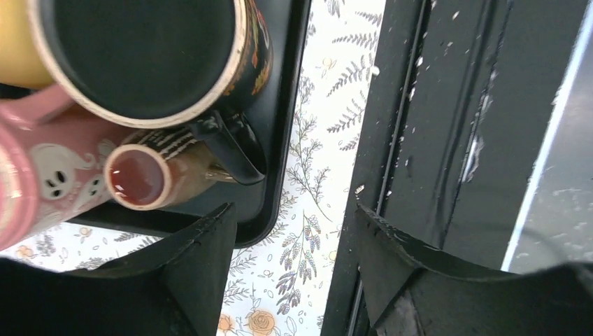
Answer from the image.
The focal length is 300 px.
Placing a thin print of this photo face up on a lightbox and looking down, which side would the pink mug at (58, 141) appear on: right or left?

left

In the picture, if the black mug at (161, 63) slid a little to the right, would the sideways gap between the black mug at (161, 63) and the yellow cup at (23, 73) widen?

yes

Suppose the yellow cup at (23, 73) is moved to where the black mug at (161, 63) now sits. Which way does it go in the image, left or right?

right

